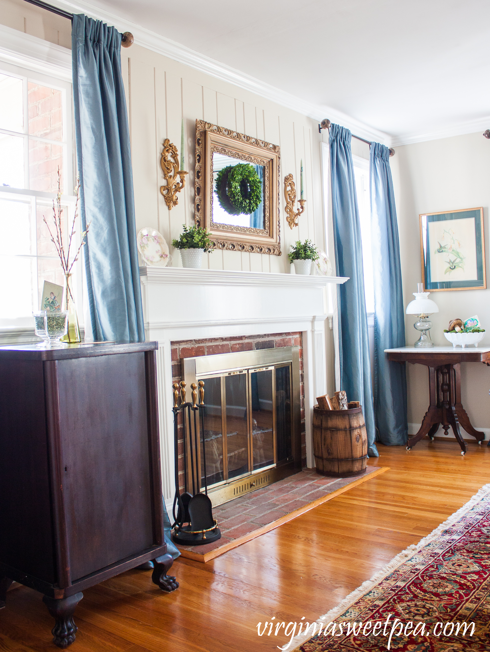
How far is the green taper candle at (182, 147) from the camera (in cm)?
315.4
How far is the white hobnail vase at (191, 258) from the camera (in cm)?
315.0
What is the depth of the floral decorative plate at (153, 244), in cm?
302.0
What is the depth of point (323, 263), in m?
4.395
